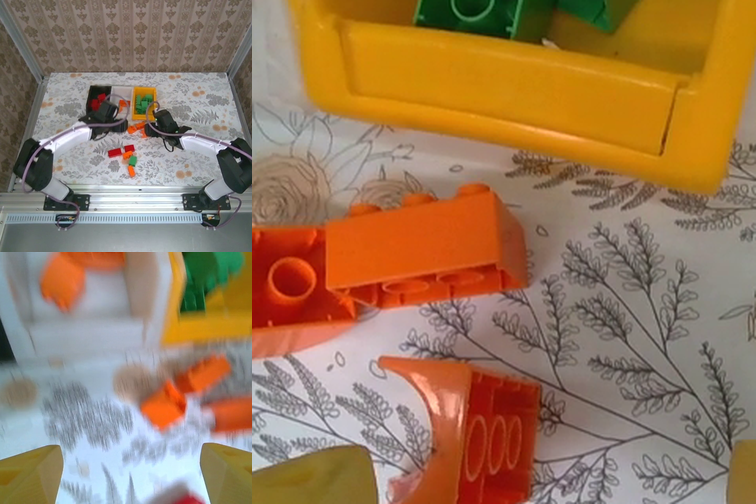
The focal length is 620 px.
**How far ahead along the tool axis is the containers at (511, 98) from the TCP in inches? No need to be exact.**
4in

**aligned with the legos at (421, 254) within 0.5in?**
no

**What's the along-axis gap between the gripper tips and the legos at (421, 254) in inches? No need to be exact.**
3in

